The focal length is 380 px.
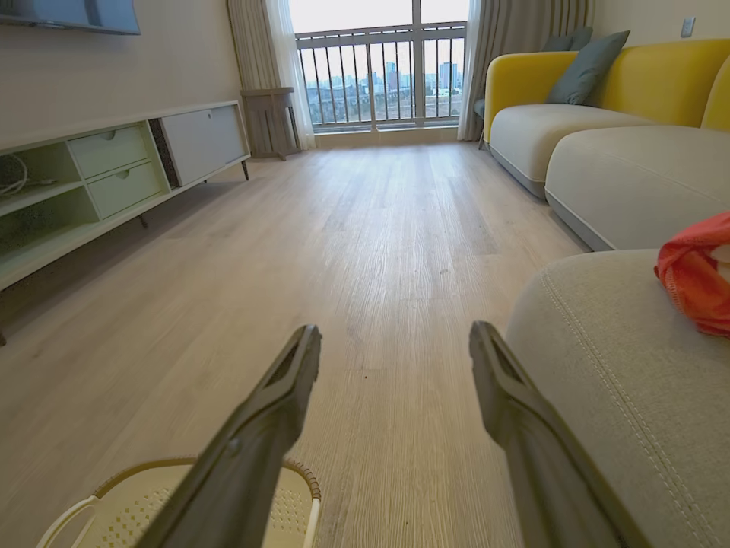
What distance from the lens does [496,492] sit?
57.5cm

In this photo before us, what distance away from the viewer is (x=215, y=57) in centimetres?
308.0

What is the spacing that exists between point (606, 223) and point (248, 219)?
161.5cm

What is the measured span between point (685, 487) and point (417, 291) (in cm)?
94.8

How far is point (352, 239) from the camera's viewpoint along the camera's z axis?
1594 mm

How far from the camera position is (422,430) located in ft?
2.299

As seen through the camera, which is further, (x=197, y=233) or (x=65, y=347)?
(x=197, y=233)

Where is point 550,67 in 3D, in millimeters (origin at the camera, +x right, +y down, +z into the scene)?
(1268, -1416, 2463)

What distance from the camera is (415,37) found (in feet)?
12.065

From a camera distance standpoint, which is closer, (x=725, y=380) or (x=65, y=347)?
(x=725, y=380)

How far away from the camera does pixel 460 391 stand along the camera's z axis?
2.534ft

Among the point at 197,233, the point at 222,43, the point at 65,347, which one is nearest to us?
the point at 65,347

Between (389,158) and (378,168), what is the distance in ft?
1.298

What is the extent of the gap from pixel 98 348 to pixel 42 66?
138.5 cm

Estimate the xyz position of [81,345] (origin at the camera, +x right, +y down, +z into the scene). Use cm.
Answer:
(-80.0, 20.4, 110.4)

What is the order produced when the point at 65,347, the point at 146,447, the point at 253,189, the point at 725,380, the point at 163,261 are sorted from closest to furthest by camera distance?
the point at 725,380 → the point at 146,447 → the point at 65,347 → the point at 163,261 → the point at 253,189

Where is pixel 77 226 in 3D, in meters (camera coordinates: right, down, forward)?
(-1.079, -0.179, 1.471)

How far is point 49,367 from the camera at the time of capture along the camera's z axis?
1025 millimetres

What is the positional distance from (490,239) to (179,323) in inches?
43.84

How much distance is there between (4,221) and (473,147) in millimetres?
3010

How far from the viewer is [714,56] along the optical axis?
1.323 metres

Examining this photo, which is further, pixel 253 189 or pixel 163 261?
pixel 253 189

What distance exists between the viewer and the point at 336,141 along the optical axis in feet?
12.499
